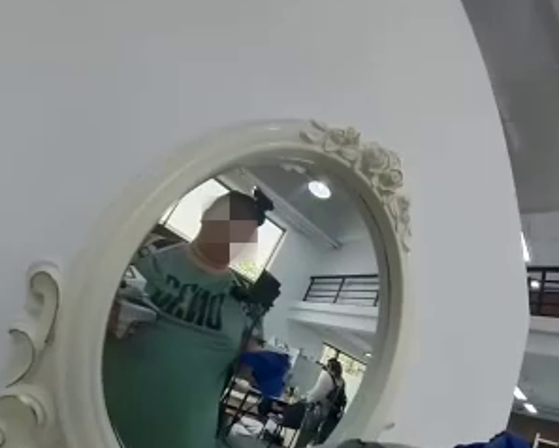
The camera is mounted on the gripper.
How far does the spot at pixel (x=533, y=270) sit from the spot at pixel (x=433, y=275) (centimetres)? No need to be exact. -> ~397 cm
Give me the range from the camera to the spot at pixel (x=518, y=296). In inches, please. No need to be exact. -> ~44 in
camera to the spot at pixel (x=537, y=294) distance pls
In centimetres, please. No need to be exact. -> ~272 cm
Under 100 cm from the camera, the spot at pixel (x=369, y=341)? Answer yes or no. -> Yes
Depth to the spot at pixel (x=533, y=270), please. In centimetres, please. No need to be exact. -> ~298 cm
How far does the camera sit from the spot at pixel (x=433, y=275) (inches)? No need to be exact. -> ~24 in
